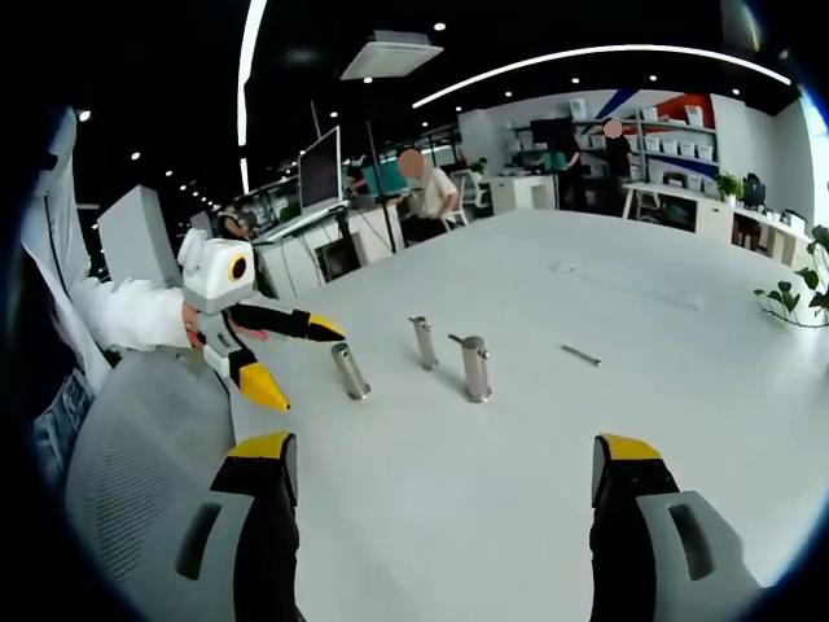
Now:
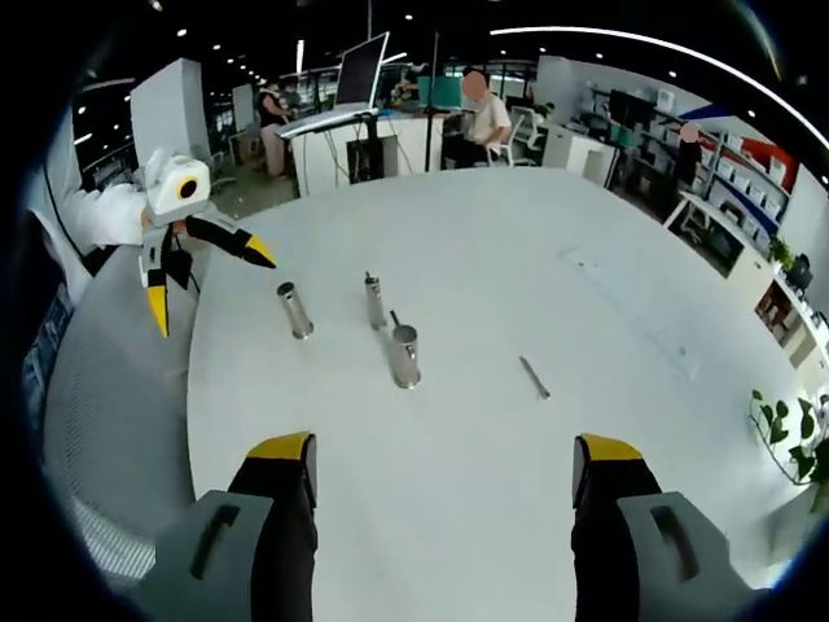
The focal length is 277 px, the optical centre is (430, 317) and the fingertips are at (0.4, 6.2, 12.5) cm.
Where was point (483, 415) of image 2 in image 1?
[557, 395]
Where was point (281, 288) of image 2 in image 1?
[336, 347]
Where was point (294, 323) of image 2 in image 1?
[351, 384]
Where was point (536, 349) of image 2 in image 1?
[570, 336]
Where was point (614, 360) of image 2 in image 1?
[634, 321]
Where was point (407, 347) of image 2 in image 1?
[479, 352]
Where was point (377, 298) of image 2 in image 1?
[427, 337]
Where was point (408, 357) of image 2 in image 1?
[481, 365]
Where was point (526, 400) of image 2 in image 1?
[583, 374]
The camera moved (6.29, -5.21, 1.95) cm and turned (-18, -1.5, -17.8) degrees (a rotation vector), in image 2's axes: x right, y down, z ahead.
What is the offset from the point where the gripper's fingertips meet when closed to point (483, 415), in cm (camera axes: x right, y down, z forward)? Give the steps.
In image 1: (557, 395)
Lens distortion: too large to triangulate
Estimated depth ≈ 22.9 cm
Right of the camera ≈ 4.7 cm
Down from the camera ≈ 8.6 cm
From the fingertips = (right, down, depth) − fingertips = (4.7, 8.6, 22.9) − (0.4, 6.2, 12.5) = (4.3, 2.4, 10.4) cm
Would closing now pinch that exact spot? no
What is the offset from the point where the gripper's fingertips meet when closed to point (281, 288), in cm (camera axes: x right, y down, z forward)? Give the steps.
In image 1: (336, 347)
Lens distortion: too large to triangulate
Estimated depth ≈ 23.8 cm
Right of the camera ≈ -14.3 cm
Down from the camera ≈ -2.8 cm
From the fingertips = (right, down, depth) − fingertips = (-14.3, -2.8, 23.8) − (0.4, 6.2, 12.5) = (-14.7, -9.0, 11.3) cm
Would closing now pinch that exact spot? no
